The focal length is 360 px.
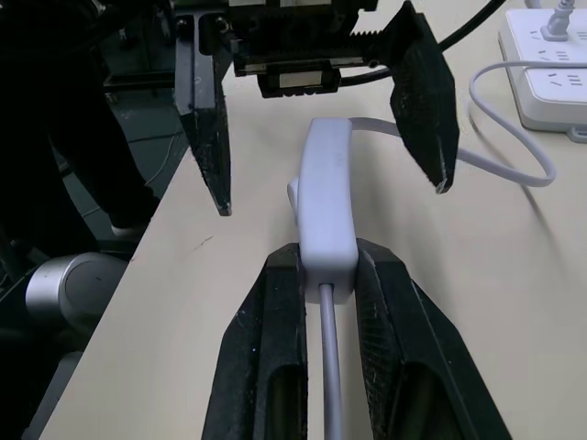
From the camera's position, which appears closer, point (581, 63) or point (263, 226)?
point (263, 226)

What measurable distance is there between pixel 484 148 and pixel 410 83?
0.18 m

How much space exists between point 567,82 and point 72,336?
45.6cm

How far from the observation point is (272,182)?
262 mm

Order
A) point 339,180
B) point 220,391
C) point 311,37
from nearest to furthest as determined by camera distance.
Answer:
point 220,391
point 339,180
point 311,37

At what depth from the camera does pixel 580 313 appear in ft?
0.60

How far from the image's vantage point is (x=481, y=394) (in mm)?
56

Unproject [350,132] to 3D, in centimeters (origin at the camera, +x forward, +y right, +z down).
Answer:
(11.3, 1.9, -2.7)

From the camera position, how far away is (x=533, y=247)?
212mm

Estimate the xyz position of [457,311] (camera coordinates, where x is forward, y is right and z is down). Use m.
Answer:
(0.190, 0.089, 0.048)

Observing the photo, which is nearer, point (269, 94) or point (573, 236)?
point (269, 94)

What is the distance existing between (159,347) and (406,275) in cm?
15.7

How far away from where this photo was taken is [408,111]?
0.13 metres

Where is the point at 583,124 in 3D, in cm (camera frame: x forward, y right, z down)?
(26.4, 21.8, -7.1)

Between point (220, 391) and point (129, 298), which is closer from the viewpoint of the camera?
point (220, 391)

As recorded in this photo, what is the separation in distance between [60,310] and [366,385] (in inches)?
12.42

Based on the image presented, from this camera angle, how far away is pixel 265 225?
9.34 inches

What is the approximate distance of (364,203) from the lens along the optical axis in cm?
24.2

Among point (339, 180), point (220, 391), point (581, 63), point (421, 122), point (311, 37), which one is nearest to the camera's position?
point (220, 391)

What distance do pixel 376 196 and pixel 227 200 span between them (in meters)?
0.16

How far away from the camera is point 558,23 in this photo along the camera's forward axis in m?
0.30

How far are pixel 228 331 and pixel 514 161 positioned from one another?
0.870 ft

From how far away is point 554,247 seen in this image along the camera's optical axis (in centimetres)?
21.1
